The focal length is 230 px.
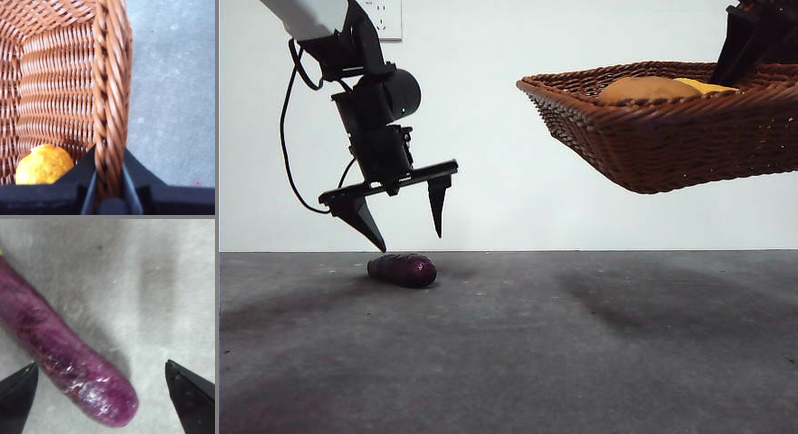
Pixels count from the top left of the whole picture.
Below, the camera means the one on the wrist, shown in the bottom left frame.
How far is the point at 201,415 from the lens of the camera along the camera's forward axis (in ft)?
0.319

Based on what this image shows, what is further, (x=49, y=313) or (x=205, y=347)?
(x=205, y=347)

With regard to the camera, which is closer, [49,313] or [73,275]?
[49,313]

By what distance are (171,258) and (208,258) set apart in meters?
0.038

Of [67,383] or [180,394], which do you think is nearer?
[180,394]

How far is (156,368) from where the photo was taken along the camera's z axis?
8.17 inches

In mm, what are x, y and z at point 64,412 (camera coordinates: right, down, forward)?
(-35, 68, 187)

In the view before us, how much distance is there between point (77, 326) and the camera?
7.39 inches

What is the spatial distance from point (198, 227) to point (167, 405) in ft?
0.538

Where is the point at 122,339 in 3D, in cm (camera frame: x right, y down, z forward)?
(1.3, 1.1, 19.9)

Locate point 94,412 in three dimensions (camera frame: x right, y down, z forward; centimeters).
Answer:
(-0.9, 5.7, 15.6)

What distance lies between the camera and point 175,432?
0.703ft

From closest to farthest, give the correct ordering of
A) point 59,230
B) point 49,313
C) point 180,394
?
1. point 180,394
2. point 49,313
3. point 59,230

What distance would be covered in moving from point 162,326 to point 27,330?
11.6 centimetres

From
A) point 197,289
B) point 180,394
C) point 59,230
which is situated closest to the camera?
point 180,394

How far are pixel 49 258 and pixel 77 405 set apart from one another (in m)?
0.111

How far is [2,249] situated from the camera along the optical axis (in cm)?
17.2

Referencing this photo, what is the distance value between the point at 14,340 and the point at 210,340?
17.3cm

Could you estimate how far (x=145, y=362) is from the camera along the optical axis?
20.5 cm

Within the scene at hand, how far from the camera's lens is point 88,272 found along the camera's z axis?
7.47 inches

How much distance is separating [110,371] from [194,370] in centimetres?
10.0

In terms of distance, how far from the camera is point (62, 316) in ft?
0.605

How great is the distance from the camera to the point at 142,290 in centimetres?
20.3
